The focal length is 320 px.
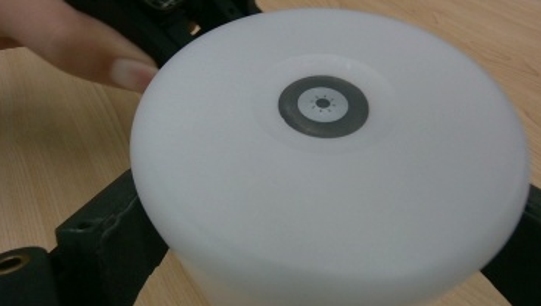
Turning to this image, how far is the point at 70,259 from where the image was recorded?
62mm

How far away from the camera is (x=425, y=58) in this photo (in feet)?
0.236

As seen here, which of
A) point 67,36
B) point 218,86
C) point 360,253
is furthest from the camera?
point 67,36

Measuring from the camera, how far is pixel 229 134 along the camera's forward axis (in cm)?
6.1

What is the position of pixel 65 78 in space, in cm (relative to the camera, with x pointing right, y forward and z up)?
(-17.0, 27.1, 6.2)

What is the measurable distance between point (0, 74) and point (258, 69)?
0.309 m

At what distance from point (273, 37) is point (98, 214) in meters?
0.055

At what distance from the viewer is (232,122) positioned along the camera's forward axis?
63mm

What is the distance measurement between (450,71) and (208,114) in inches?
2.11

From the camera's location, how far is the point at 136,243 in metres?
0.071

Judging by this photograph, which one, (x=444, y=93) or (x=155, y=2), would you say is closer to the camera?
(x=444, y=93)

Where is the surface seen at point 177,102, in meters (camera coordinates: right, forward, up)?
(-0.019, 0.067, 0.011)

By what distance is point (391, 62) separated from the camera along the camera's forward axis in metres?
0.071

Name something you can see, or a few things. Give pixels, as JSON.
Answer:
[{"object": "small dark ring", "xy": [323, 106]}]

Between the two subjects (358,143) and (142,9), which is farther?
(142,9)

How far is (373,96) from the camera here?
6.6 centimetres

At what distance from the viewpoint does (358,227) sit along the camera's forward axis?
0.049 metres
